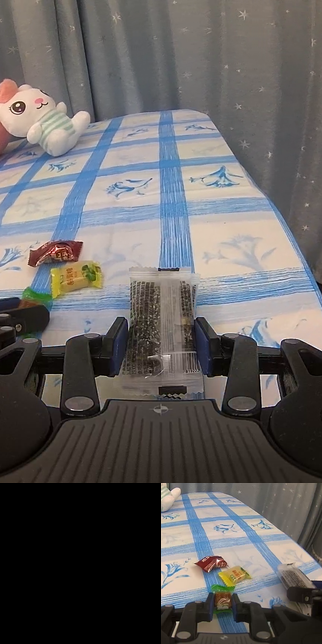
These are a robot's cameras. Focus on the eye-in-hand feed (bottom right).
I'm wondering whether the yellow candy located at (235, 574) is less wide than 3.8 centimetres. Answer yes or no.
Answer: yes
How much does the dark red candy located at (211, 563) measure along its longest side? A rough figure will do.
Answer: Approximately 4 centimetres.
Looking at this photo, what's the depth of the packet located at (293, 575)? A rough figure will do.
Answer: 18 centimetres, roughly.
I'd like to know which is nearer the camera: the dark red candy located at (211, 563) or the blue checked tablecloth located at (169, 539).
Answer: That would be the dark red candy.
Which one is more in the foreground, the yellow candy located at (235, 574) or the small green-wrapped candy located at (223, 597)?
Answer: The nearer one is the small green-wrapped candy.
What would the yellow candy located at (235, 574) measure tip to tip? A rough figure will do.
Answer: It comes to about 4 centimetres.
